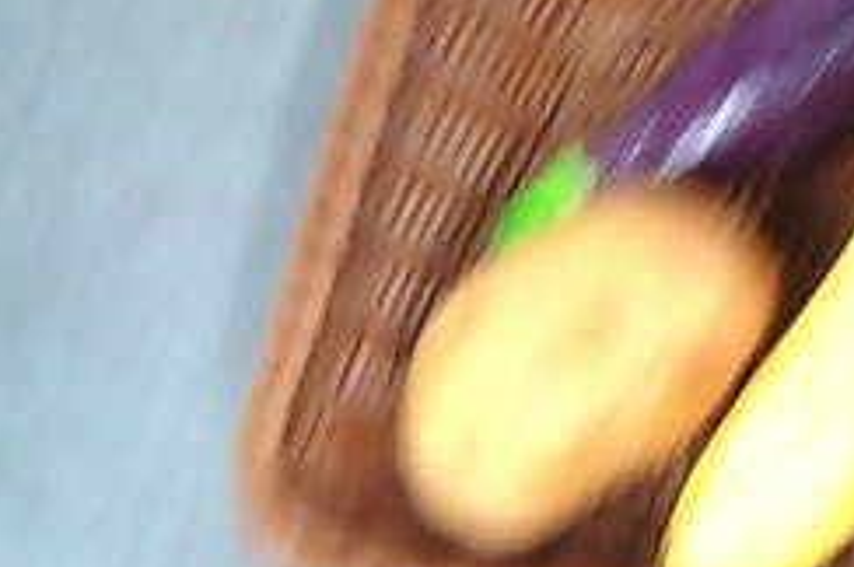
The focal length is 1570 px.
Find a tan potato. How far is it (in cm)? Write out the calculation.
Pixel: (586, 351)
Opposite edges: (405, 475), (758, 235)
Size in the image = sqrt((758 - 405)**2 + (475 - 235)**2) = 427 px
Physical size ~ 9.6 cm
Distance from the camera = focal length * physical size / size in the image = 1570 * 9.6 / 427 = 35.3 cm
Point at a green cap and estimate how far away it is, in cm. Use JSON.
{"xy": [561, 183], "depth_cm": 38.1}
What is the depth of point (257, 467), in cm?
36.4
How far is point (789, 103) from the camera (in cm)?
35.4
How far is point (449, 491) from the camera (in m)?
0.36
